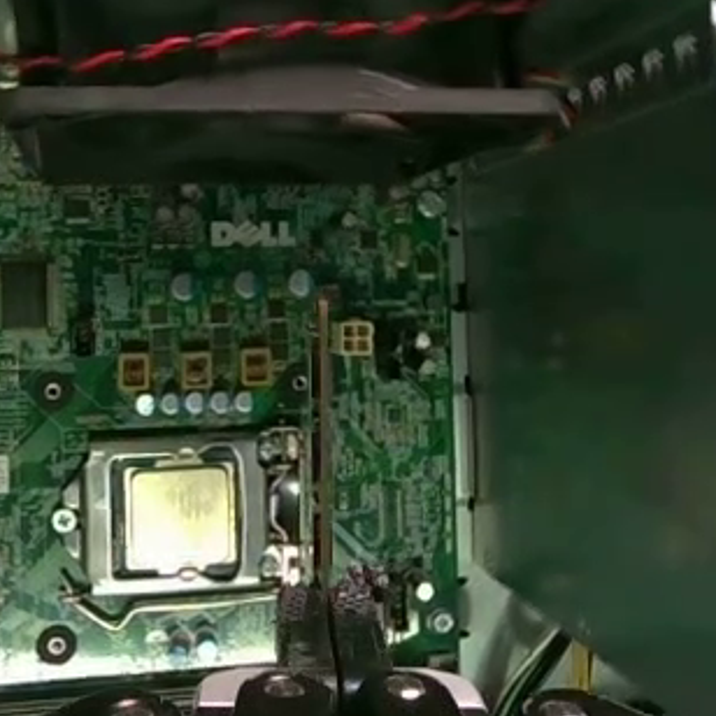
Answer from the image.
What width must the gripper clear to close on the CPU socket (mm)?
59 mm

